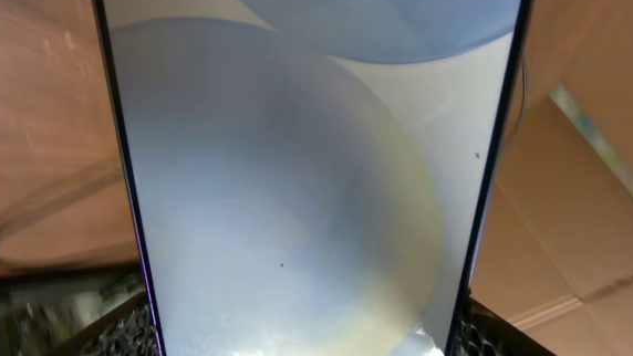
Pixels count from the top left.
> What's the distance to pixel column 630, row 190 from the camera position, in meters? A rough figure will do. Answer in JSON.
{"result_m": 0.80}
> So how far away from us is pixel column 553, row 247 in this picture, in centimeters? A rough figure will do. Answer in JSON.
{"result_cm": 84}
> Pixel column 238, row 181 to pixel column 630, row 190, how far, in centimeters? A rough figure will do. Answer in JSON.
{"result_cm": 102}
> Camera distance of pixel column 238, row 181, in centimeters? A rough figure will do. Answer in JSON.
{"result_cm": 7}
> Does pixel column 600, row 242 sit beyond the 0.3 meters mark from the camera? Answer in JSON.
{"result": true}
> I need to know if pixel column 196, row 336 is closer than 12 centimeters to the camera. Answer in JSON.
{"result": true}
